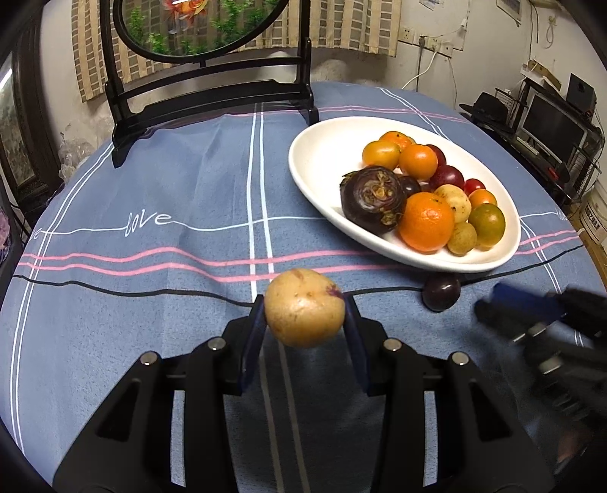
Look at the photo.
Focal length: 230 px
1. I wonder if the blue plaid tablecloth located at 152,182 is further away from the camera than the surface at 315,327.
yes
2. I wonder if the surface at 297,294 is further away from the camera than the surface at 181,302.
no
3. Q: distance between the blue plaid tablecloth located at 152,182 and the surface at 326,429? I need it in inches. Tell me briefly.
Roughly 11.4 in in a straight line.
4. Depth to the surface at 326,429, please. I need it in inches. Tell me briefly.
Estimated at 3.8 in.
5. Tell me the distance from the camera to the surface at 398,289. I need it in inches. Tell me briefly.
Estimated at 6.0 in.
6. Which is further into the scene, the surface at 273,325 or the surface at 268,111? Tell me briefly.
The surface at 268,111 is further.
